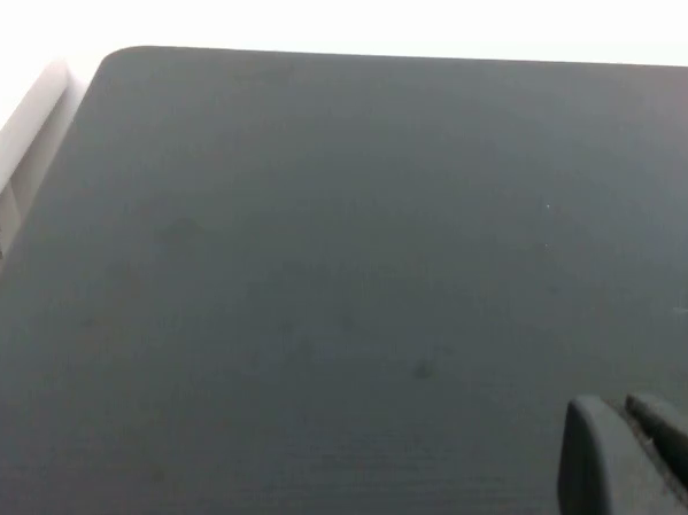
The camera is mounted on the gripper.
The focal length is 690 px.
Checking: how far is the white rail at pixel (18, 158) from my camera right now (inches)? 18.3in
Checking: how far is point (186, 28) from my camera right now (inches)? 21.3in
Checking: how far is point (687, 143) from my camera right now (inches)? 18.2in
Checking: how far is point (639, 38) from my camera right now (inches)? 22.4in
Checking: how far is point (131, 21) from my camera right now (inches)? 21.1in
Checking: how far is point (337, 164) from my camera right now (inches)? 16.6in
